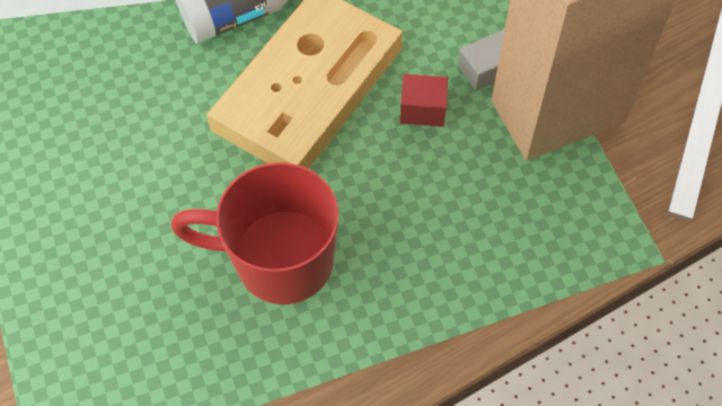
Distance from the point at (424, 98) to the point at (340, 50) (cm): 8
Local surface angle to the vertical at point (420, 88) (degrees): 90
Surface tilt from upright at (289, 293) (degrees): 5
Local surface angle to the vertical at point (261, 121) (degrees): 90
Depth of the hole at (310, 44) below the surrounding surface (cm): 2
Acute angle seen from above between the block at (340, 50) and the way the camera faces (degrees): 34
